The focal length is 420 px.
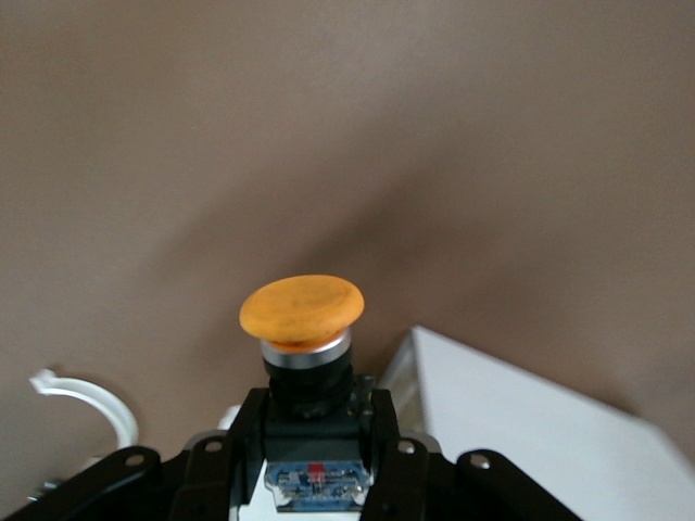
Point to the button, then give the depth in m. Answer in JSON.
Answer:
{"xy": [302, 309], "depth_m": 0.130}

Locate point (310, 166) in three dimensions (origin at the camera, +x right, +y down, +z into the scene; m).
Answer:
(-0.043, -0.103, 0.452)

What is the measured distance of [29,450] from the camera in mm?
648

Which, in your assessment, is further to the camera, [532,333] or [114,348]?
[114,348]

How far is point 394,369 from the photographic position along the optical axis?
0.519 meters

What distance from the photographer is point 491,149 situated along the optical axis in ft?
1.420

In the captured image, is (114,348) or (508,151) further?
(114,348)

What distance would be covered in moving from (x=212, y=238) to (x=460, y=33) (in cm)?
34.0

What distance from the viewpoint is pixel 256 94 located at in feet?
1.400

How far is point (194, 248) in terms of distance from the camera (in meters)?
0.497

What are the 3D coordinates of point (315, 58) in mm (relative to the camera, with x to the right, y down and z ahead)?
(-34, -200, 410)

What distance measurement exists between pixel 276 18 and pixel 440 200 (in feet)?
0.798

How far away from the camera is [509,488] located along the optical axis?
0.098 meters

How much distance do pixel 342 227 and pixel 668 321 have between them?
40.5cm

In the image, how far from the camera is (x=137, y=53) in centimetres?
41.8

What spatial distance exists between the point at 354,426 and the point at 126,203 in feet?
1.472

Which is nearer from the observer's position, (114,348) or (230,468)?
(230,468)

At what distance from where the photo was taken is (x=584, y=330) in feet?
1.669
